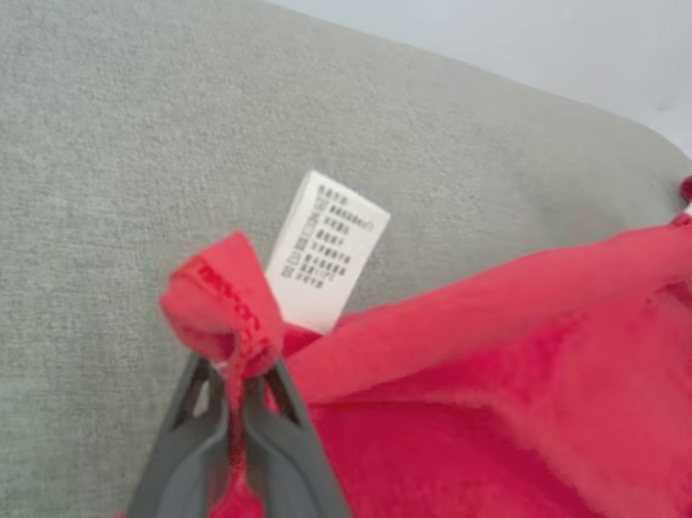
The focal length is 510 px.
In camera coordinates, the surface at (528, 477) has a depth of 200 millimetres.
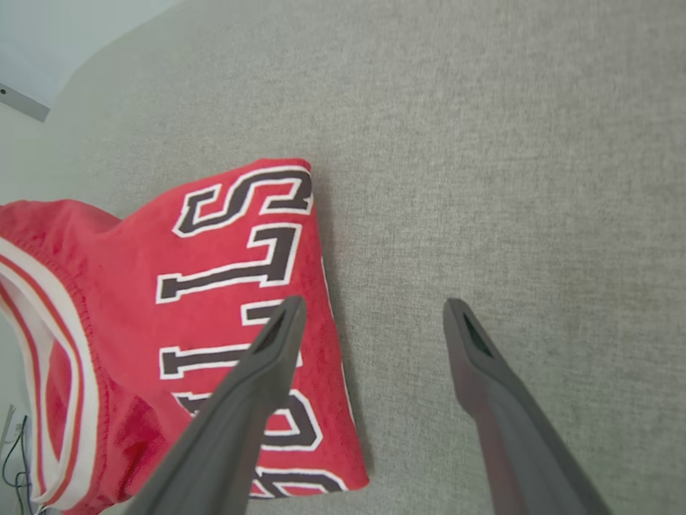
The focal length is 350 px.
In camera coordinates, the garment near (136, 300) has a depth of 168 millimetres.
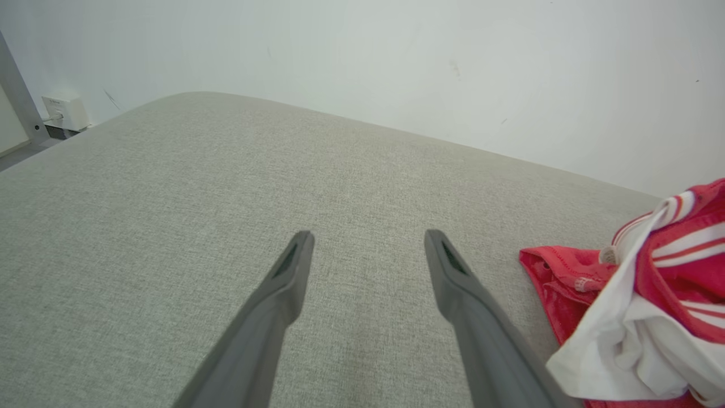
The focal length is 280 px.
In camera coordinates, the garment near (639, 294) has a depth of 141 millimetres.
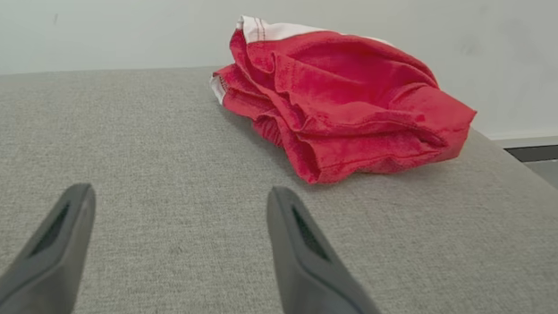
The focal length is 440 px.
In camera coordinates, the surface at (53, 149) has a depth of 281 millimetres.
